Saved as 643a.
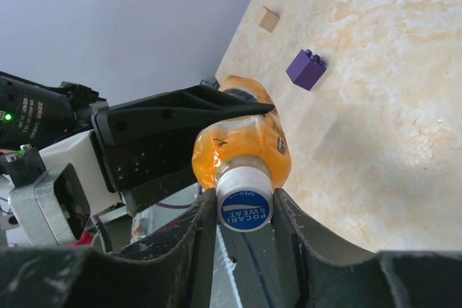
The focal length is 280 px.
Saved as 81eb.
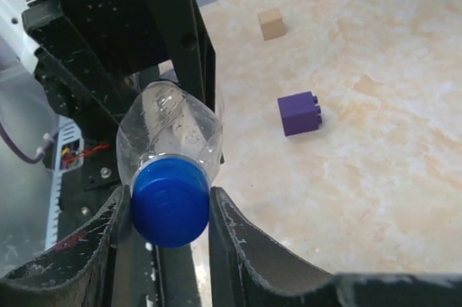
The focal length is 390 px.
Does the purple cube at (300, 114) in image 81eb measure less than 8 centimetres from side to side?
yes
